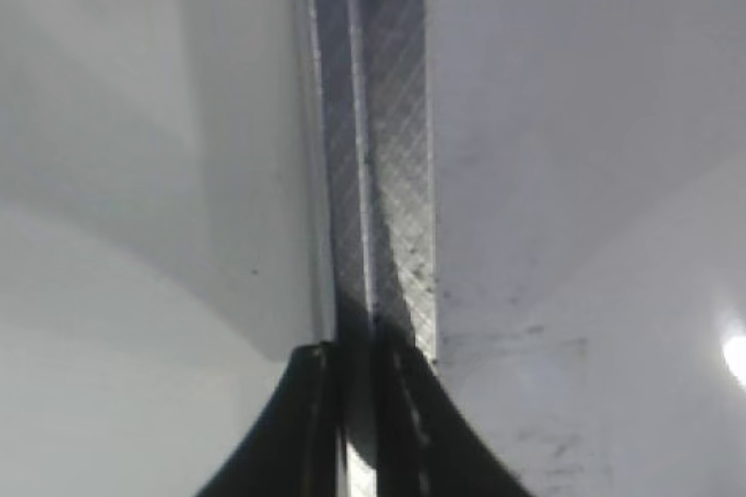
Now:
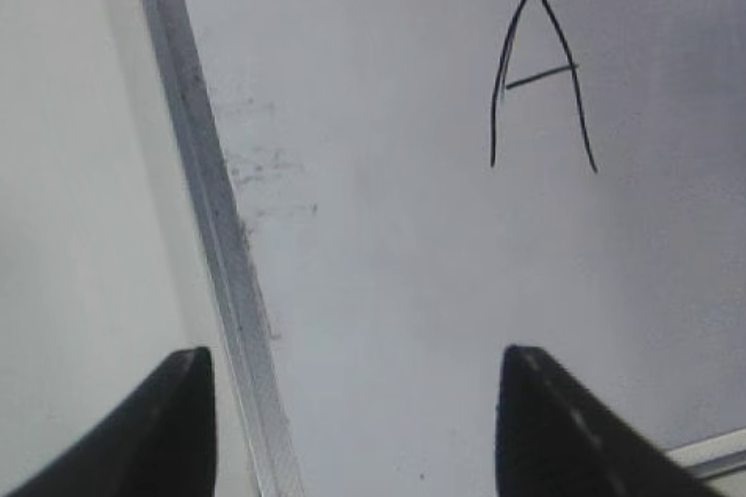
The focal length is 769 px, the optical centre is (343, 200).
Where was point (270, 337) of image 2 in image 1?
out of view
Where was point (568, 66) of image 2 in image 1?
out of view
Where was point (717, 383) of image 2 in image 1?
out of view
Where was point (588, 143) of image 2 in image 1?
out of view
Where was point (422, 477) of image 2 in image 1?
out of view
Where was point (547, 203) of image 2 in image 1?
out of view
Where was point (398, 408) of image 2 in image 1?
out of view
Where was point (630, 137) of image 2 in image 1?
out of view
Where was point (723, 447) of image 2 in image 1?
out of view
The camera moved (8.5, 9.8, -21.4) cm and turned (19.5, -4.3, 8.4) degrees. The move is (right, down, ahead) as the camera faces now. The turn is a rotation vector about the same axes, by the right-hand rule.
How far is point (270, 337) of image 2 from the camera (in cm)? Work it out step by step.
Match in image 1: out of view, so can't triangulate
Depth ≈ 32.7 cm
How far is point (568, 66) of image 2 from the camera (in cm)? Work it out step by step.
Match in image 1: out of view, so can't triangulate
Depth ≈ 34.8 cm
